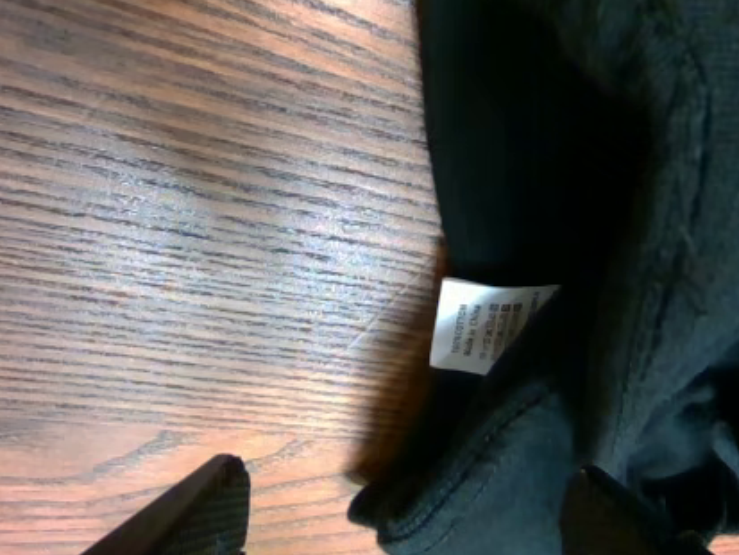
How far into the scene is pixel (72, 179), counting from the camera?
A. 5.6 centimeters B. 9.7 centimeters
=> B.
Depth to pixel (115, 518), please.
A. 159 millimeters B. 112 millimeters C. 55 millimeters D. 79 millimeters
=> A.
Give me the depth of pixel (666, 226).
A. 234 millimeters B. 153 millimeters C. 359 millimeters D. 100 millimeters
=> D.
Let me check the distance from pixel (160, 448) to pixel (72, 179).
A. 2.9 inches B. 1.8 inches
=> A.
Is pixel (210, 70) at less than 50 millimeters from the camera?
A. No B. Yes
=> A.
